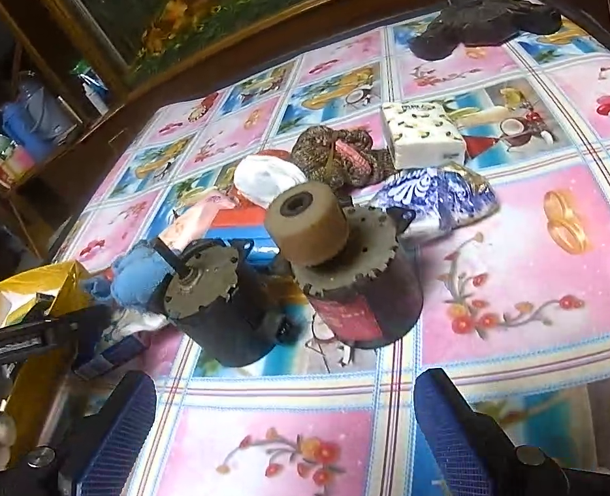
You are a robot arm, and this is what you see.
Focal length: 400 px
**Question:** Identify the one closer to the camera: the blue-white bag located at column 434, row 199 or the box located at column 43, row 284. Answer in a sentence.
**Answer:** In the comparison between the blue-white bag located at column 434, row 199 and the box located at column 43, row 284, the closer to the camera is the blue-white bag.

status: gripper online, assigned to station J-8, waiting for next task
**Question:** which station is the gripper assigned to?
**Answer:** it's assigned to station J-8.

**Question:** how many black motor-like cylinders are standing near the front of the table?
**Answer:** there are two of them.

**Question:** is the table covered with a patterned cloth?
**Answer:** yes, it has a colourful patterned covering on it.

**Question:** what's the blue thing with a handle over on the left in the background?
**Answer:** it looks like a blue bucket.

